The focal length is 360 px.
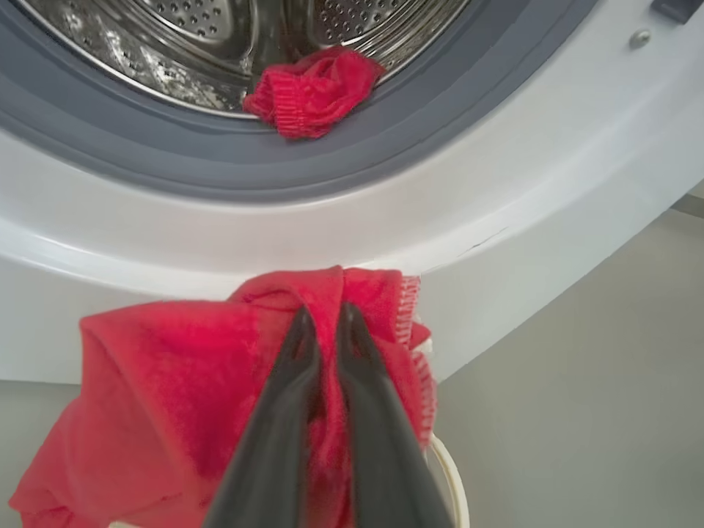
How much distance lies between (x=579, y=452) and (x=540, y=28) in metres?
0.629

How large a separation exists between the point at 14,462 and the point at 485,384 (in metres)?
0.608

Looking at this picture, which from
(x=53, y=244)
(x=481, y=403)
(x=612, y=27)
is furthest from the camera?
(x=481, y=403)

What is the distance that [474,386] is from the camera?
1.879 feet

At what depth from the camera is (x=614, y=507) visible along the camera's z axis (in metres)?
0.526

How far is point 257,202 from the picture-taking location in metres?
0.222

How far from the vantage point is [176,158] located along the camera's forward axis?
8.28 inches

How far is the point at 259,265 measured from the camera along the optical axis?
26.8cm

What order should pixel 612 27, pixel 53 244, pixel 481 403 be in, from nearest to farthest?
1. pixel 612 27
2. pixel 53 244
3. pixel 481 403

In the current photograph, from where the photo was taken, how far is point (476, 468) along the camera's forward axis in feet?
1.616

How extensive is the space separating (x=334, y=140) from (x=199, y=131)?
8.9 centimetres

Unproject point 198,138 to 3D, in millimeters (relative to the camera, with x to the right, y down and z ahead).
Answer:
(-98, -80, 221)

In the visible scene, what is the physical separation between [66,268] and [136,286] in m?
0.046

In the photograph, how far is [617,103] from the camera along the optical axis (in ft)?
0.629

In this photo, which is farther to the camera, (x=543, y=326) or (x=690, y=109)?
(x=543, y=326)

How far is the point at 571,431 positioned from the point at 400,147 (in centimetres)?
60.2

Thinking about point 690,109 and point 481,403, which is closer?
point 690,109

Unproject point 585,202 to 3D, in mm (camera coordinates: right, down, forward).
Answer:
(143, -38, 226)

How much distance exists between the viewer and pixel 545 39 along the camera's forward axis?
0.533ft

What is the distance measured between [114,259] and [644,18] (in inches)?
12.97

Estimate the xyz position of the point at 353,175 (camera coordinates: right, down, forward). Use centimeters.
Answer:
(0.1, -5.2, 21.1)

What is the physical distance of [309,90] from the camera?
0.702 ft

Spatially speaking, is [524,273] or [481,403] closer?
[524,273]
